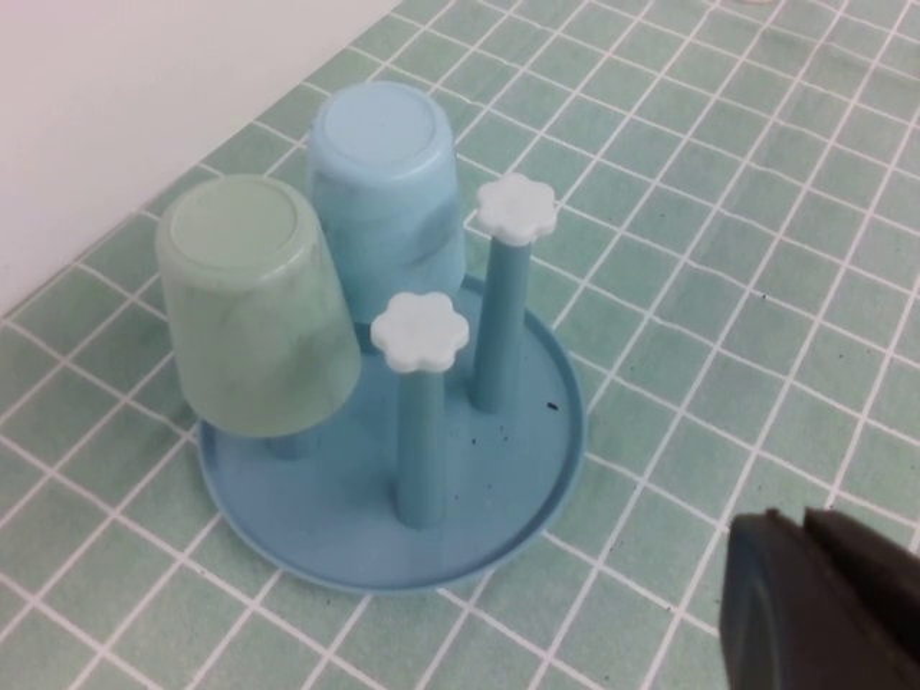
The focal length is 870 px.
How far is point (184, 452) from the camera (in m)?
0.407
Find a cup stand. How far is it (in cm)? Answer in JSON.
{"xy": [329, 536], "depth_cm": 38.5}
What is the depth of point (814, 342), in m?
0.465
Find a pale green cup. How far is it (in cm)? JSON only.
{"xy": [260, 302], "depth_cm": 30.8}
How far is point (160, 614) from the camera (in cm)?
36.3
